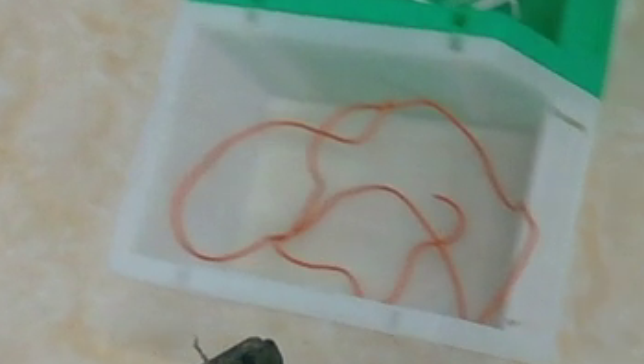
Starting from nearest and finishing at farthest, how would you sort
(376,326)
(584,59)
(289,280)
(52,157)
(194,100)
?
(376,326), (584,59), (194,100), (289,280), (52,157)

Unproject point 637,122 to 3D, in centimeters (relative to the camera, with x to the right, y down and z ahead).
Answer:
(14.9, -3.0, 36.0)

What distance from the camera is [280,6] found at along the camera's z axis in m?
0.35

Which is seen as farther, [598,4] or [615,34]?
[615,34]

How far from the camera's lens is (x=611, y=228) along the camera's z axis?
1.151ft

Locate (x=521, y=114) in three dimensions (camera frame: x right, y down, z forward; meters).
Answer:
(0.089, -0.031, 0.350)

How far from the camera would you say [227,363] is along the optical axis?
13.2cm

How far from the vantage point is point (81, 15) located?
0.49 metres

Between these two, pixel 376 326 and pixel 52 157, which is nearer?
pixel 376 326

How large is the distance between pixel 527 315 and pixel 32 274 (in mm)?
269

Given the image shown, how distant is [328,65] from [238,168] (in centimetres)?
7.7

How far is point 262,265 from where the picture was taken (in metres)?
0.41

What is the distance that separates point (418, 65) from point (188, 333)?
0.18m

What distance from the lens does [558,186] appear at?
0.33 metres

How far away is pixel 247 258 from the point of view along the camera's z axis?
1.340 feet

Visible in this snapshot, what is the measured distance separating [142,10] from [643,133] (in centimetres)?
28.0

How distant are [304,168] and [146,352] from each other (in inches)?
4.75

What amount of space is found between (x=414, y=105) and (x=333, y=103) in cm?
4.9

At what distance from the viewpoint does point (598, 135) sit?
14.38 inches

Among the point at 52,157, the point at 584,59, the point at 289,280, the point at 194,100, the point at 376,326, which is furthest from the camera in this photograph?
the point at 52,157

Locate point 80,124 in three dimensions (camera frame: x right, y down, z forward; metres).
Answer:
(-0.125, -0.029, 0.471)

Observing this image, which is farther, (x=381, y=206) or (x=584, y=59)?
(x=381, y=206)

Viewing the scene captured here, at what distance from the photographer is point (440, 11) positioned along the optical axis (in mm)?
323
